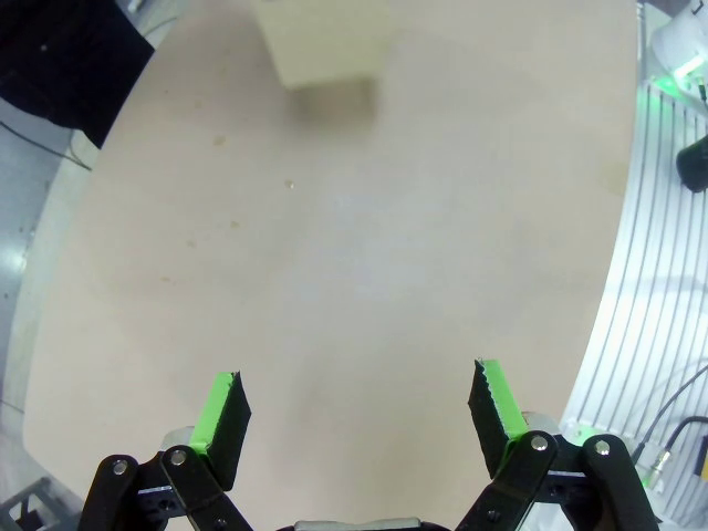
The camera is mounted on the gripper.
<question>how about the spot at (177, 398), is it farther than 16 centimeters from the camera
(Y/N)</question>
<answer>Y</answer>
